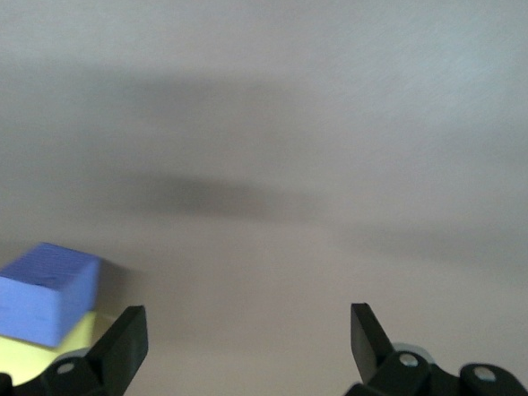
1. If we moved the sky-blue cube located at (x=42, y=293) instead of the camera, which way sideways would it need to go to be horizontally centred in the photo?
right
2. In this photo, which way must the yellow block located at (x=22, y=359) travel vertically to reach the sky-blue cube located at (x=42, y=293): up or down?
up
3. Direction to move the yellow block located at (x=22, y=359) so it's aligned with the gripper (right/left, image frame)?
right
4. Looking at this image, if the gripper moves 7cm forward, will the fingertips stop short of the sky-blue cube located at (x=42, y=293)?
yes
